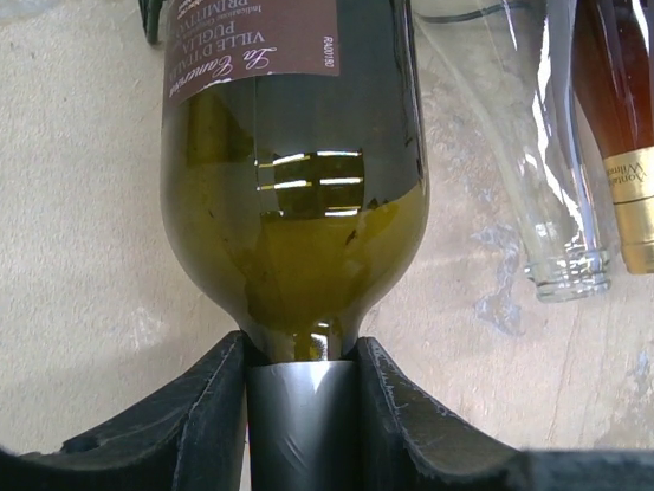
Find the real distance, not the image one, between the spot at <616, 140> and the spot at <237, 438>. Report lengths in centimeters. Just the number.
24.1
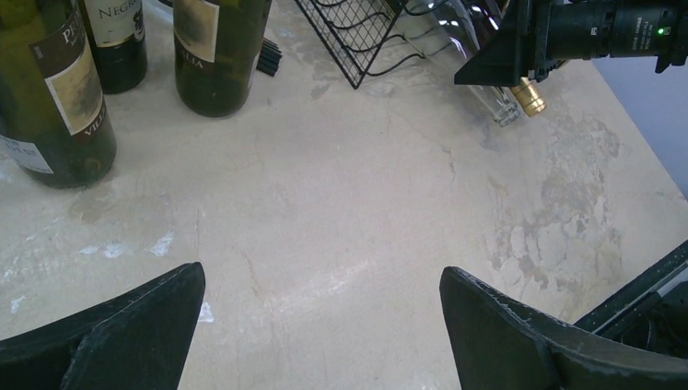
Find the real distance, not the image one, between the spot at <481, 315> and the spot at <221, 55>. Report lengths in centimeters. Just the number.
30.2
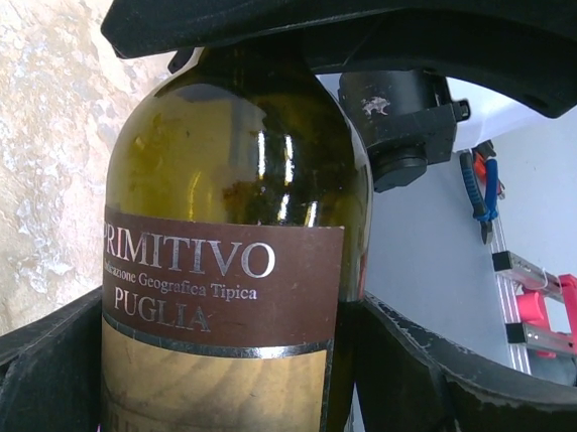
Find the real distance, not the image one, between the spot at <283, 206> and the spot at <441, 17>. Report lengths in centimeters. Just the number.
6.7
